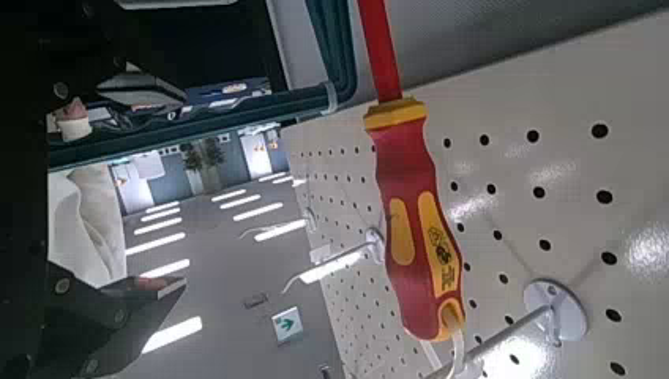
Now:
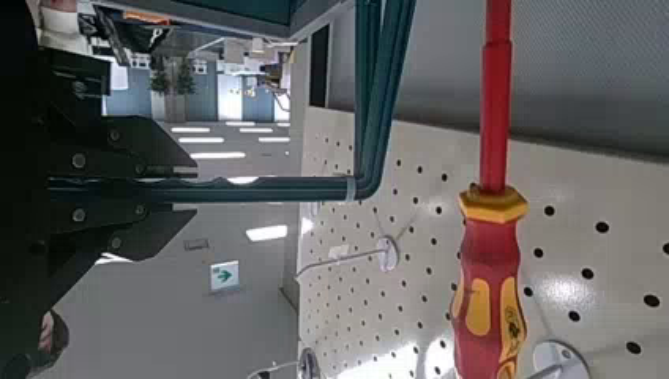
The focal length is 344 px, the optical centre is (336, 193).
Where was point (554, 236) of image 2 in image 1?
[498, 166]
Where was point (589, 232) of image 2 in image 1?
[524, 147]
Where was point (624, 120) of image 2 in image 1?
[523, 20]
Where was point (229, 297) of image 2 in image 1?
[298, 345]
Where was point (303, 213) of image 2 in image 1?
[308, 234]
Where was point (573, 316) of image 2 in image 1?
[544, 245]
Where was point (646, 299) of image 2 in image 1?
[598, 196]
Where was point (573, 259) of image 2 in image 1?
[522, 183]
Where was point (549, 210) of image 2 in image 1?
[484, 139]
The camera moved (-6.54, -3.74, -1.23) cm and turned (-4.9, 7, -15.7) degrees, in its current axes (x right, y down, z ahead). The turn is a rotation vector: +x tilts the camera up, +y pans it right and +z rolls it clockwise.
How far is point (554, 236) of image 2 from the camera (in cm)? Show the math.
Same point in image 1: (498, 166)
Lens distortion: small
Corrected for the turn = (498, 166) rotated by (4.9, -7, 15.7) degrees = (455, 176)
Disparity in x = 455 - 554 = -99 px
Pixels from centre = 455 - 336 = 119 px
Depth = (focal length · move right - pixels from centre · move ahead) / disparity = (344 · (-6.54) - 119 · (-1.23)) / (-99) = (-2249.76 - (-146.37)) / (-99) = -2103.39 / (-99) = 21.2 cm
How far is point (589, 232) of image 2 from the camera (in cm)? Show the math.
Same point in image 1: (524, 147)
Lens distortion: small
Corrected for the turn = (524, 147) rotated by (4.9, -7, 15.7) degrees = (483, 165)
Disparity in x = 483 - 589 = -106 px
Pixels from centre = 483 - 336 = 147 px
Depth = (focal length · move right - pixels from centre · move ahead) / disparity = (344 · (-6.54) - 147 · (-1.23)) / (-106) = (-2249.76 - (-180.81)) / (-106) = -2068.95 / (-106) = 19.5 cm
